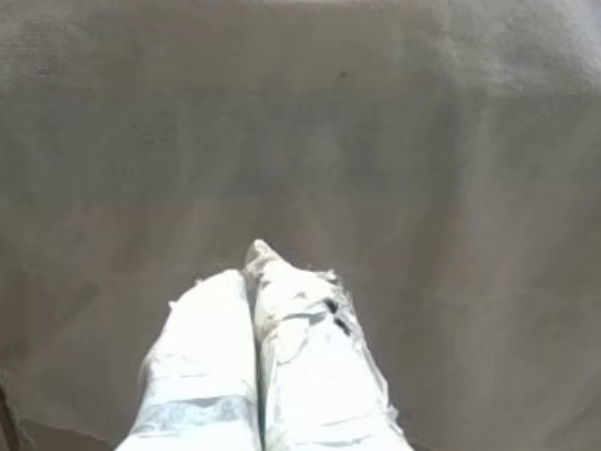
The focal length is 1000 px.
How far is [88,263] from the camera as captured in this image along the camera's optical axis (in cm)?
39.1

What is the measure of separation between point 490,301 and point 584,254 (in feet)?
0.141

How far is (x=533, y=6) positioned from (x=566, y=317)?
6.08 inches

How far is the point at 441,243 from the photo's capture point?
0.408m

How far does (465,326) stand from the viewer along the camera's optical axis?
17.81 inches

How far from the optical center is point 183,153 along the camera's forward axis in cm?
36.1

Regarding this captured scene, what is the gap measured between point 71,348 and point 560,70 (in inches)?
8.87

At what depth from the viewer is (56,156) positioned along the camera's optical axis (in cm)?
35.7

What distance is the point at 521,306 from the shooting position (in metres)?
0.450

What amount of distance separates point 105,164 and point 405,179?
111 mm

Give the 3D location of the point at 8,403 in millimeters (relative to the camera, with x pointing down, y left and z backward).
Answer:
(88, 145, -472)

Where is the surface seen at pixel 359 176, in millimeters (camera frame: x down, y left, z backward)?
(-17, -20, -378)

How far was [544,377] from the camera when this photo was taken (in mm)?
498

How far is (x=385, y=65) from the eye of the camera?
35.1cm

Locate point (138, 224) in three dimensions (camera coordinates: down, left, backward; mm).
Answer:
(0, 63, -380)

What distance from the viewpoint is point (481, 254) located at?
1.363 ft
